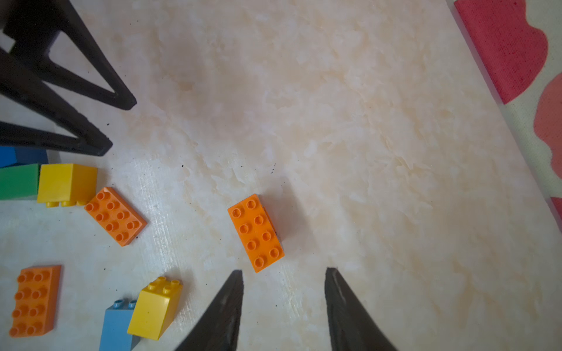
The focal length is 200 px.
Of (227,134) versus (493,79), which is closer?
(227,134)

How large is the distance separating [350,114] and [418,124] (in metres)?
0.10

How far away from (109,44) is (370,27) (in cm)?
37.5

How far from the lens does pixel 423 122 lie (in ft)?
0.96

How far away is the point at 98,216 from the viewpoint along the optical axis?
0.738ft

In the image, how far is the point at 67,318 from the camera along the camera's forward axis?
22.1cm

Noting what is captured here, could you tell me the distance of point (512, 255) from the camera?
278mm

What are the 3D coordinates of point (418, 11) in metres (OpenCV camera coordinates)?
(0.220, -0.237, 0.317)

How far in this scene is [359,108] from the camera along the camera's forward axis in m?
0.29

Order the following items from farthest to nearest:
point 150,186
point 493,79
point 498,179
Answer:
point 493,79, point 498,179, point 150,186

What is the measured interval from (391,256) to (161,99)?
14.30 inches

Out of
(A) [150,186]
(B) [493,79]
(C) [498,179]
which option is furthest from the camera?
(B) [493,79]

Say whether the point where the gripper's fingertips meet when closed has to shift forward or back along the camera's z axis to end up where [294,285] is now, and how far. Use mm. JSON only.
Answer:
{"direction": "forward", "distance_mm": 151}

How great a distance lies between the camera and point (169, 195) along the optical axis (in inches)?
9.69

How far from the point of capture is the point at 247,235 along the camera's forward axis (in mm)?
194

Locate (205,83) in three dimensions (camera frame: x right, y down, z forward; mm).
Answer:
(-105, -110, 269)

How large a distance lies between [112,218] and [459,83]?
0.51 m

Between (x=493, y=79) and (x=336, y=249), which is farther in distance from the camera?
(x=493, y=79)

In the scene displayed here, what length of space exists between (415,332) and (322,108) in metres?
0.30

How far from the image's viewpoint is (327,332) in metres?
0.24

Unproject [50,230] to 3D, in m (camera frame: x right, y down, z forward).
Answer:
(-0.271, 0.066, 0.230)

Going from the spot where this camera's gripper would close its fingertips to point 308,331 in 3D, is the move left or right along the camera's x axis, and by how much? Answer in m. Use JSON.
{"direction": "right", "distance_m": 0.032}

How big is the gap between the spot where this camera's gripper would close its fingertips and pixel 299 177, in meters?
0.17

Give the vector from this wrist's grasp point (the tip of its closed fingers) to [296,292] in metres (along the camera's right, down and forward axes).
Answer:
(0.017, 0.093, 0.150)

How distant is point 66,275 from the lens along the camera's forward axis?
0.740ft

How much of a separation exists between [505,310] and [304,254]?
0.938 feet
